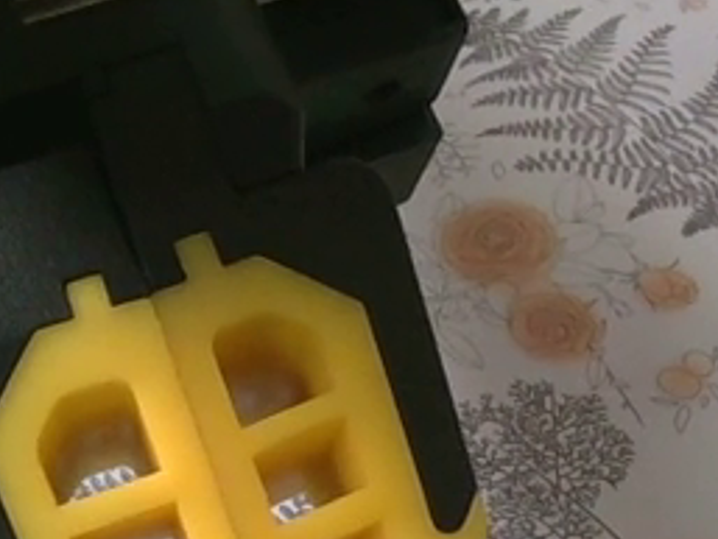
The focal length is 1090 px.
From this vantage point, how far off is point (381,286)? I'd say 4 inches.
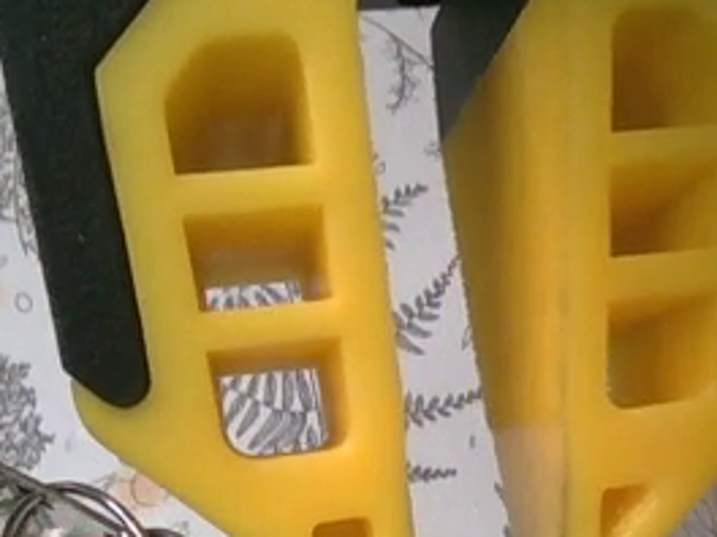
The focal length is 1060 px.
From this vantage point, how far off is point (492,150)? I'd say 4 inches.
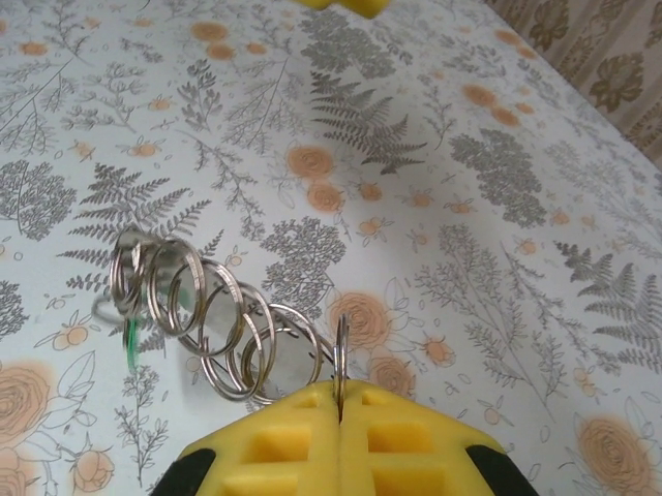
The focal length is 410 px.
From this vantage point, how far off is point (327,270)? I'd say 11 inches.
